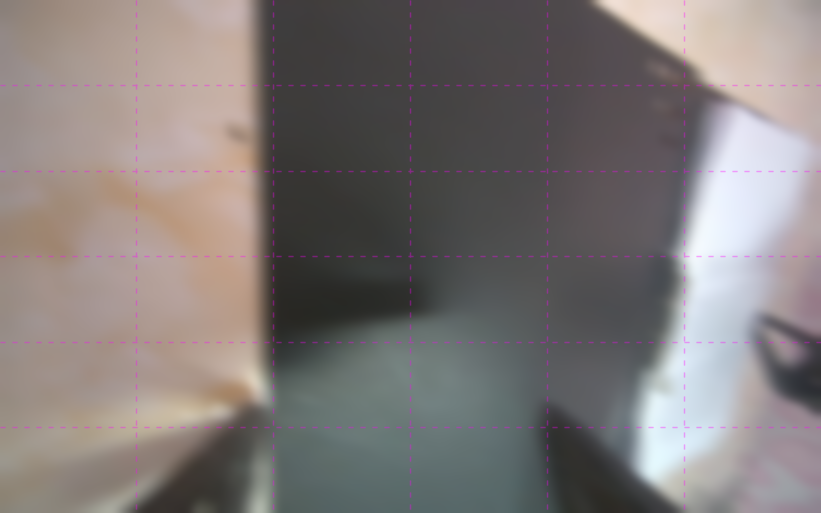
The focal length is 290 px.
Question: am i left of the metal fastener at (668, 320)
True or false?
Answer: true

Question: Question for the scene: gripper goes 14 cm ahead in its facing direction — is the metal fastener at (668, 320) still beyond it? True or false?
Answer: false

